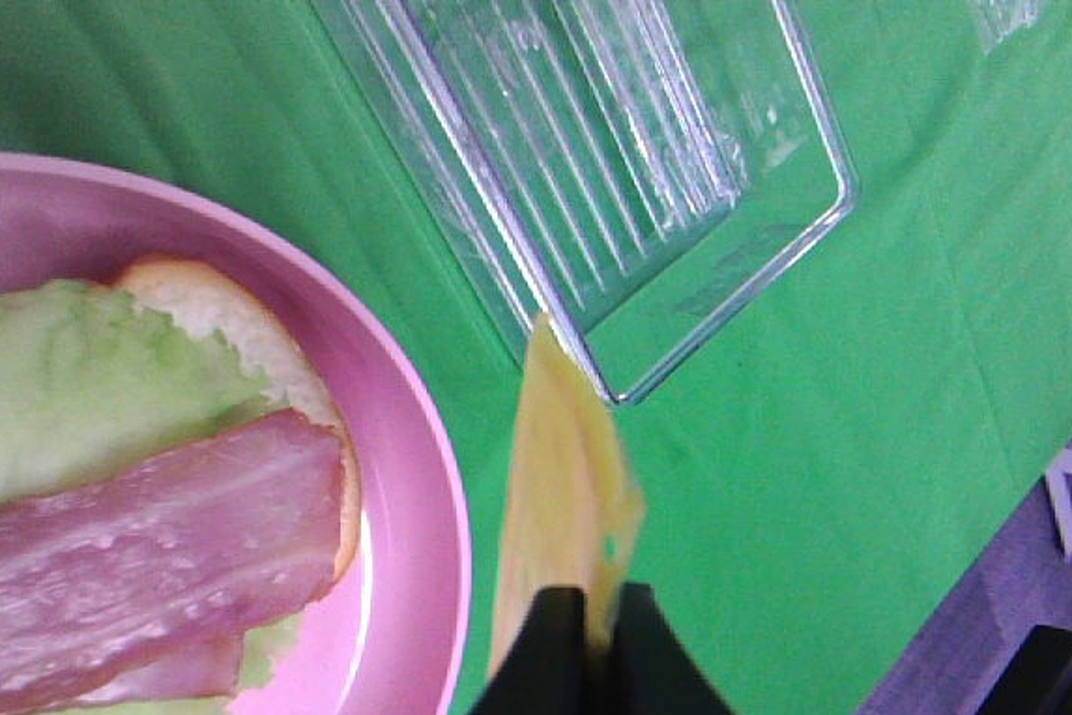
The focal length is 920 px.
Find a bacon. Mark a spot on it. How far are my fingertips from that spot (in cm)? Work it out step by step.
Where the fingertips would meet: at (584, 650), depth ≈ 12.1 cm
Bacon: at (133, 579), depth ≈ 20.5 cm
Forward = object depth - fingertip depth = 20.5 - 12.1 = 8.4 cm
Right of the fingertips ≈ -9.9 cm
Down from the fingertips ≈ 0.6 cm
Distance = sqrt(forward^2 + right^2 + down^2) = sqrt(8.4^2 + (-9.9)^2 + 0.6^2) = 13.0 cm
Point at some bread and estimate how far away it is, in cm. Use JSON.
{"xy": [201, 298], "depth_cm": 21.4}
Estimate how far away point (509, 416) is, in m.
0.298
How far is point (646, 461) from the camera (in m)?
0.335
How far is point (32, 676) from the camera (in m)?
0.196
